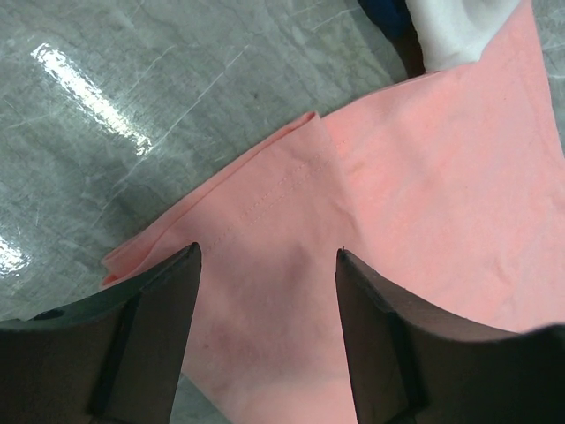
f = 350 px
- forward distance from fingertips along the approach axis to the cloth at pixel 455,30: 3.7in
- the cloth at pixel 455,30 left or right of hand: right
